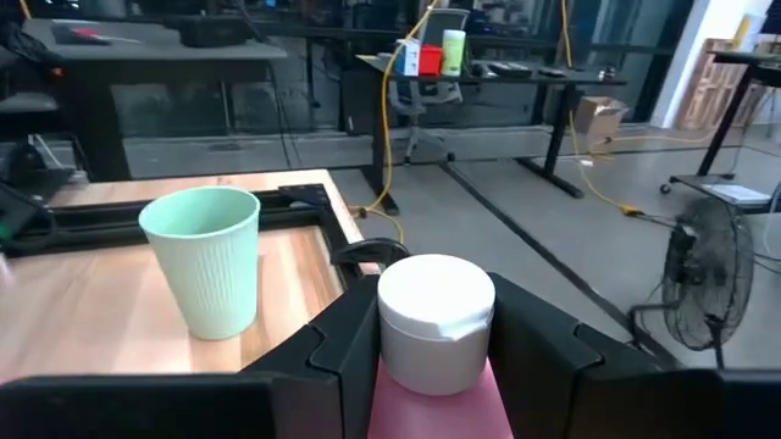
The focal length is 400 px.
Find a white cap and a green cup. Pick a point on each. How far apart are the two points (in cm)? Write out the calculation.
White cap: pixel (435, 288), depth ≈ 9.2 cm
Green cup: pixel (199, 221), depth ≈ 32.1 cm
Difference across the image ≈ 17.1 cm
Depth difference = 32.1 - 9.2 = 22.9 cm
Straight-line distance = √(difference across the image² + depth difference²) = √(17.1² + 22.9²) = 28.6 cm
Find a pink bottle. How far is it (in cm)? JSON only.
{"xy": [413, 415], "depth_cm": 8.8}
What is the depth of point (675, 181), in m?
2.889
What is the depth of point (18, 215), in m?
0.407
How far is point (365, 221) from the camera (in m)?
2.241
